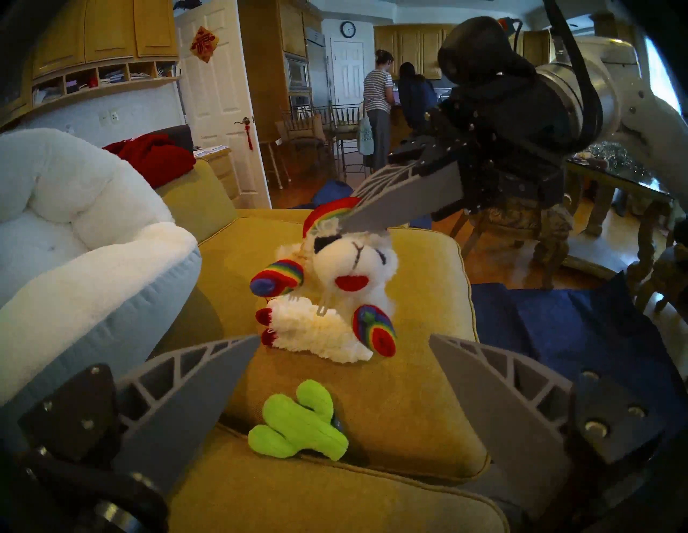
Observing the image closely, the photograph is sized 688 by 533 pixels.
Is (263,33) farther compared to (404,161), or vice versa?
(263,33)

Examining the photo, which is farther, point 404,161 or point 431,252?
point 431,252

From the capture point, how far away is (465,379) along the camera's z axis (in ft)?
0.28

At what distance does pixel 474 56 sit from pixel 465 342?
0.519ft

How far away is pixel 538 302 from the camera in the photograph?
1.29 m

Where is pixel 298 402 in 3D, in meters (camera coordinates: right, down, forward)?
(-0.055, 0.163, 0.304)

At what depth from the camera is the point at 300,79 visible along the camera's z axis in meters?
3.34

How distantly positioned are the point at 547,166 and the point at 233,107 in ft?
8.94

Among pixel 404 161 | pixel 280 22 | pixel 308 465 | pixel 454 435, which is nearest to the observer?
pixel 404 161

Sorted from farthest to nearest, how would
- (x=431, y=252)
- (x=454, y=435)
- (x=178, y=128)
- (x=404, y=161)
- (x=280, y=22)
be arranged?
(x=280, y=22) > (x=178, y=128) > (x=431, y=252) > (x=454, y=435) > (x=404, y=161)

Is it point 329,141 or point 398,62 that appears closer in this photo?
point 329,141

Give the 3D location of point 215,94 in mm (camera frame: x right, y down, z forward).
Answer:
(-1176, -1583, 2138)

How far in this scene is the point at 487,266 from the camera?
65.49 inches

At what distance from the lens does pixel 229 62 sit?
6.412 feet

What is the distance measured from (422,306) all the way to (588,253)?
1.85 metres

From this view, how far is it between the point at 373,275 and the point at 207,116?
2.90m

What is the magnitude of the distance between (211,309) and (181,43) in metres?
2.85

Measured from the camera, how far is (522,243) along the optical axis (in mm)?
1850

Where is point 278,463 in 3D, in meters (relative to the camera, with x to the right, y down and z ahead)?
(-0.071, 0.210, 0.255)

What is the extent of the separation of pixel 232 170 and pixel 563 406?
2.71 meters

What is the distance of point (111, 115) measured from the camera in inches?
61.85

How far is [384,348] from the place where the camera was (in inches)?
5.86

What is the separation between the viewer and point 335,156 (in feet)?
12.80
